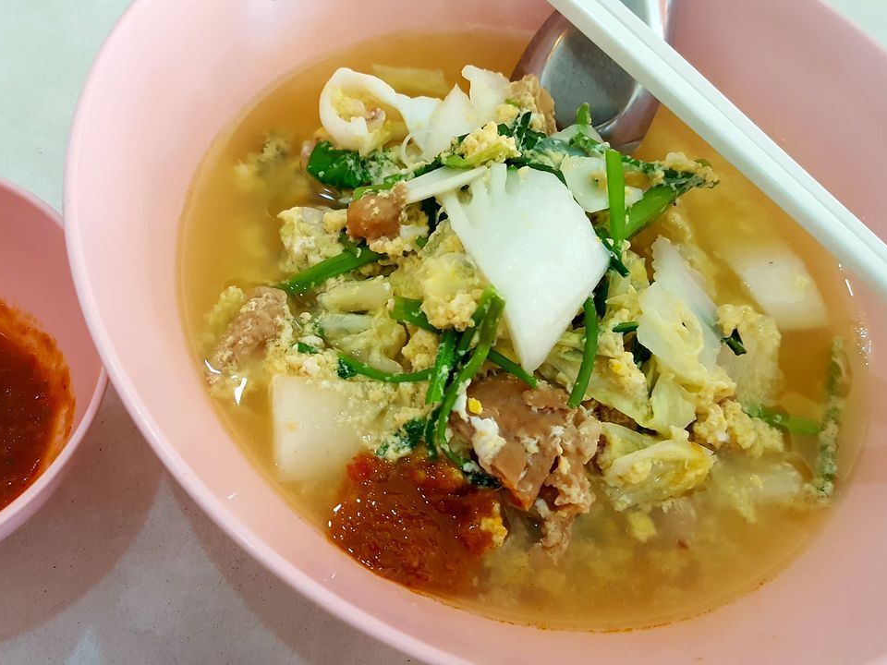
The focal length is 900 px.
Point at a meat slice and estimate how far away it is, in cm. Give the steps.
Pixel: (536, 451)
Edges: (491, 378), (573, 517)
Apparent size = √((573 - 491)² + (517 - 378)²) = 161 px
True size ≈ 3.6 cm
Depth = focal length · true size / apparent size = 900 · 3.6 / 161 = 20.1 cm
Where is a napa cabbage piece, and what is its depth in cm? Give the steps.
Pixel: (529, 251)
Edges: (496, 163), (560, 336)
Apparent size = √((560 - 496)² + (336 - 163)²) = 184 px
True size ≈ 4.2 cm
Depth = focal length · true size / apparent size = 900 · 4.2 / 184 = 20.5 cm
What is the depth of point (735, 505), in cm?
21.8
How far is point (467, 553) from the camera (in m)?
0.20
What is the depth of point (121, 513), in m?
0.23
